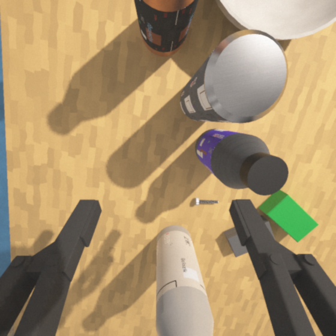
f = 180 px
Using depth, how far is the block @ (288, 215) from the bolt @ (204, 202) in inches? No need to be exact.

5in

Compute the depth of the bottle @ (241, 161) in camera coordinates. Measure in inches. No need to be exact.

6in

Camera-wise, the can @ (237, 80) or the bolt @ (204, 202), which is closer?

the can

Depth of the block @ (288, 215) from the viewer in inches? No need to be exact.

10in

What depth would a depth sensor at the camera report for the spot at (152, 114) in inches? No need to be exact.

9in

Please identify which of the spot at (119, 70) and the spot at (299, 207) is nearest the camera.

the spot at (119, 70)

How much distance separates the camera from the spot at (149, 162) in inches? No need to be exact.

10in

